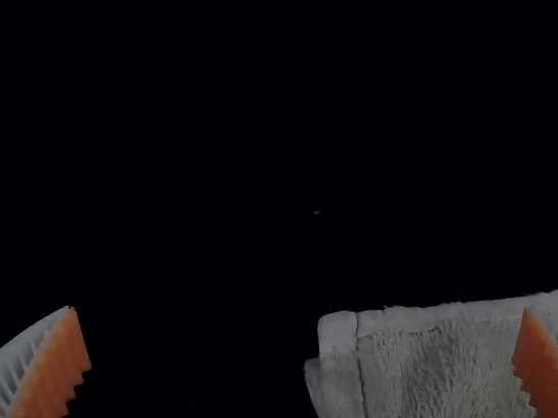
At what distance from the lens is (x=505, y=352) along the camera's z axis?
17.2 cm

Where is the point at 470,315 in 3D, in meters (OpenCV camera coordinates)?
(0.065, 0.036, 0.179)

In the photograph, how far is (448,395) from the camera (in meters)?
0.160

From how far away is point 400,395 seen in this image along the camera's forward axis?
0.514ft

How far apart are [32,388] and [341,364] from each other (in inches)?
3.85

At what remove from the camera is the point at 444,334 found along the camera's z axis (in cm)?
17.2

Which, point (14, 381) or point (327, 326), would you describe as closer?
point (14, 381)

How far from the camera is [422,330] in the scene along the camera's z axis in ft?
0.562

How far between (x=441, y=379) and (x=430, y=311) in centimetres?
2.4

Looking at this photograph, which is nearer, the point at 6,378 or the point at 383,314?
the point at 6,378

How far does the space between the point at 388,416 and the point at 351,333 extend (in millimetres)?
29

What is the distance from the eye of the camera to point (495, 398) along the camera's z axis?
162 mm

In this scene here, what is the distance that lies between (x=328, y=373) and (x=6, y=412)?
102mm

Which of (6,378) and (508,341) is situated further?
(508,341)

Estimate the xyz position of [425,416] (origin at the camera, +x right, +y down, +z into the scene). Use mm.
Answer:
(44, 62, 154)

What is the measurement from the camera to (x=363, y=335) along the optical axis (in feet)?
0.550

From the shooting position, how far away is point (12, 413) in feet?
0.272

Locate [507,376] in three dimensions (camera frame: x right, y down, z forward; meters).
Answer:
(0.075, 0.055, 0.166)

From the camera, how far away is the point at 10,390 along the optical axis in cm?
8.8

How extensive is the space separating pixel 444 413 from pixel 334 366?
1.49 inches
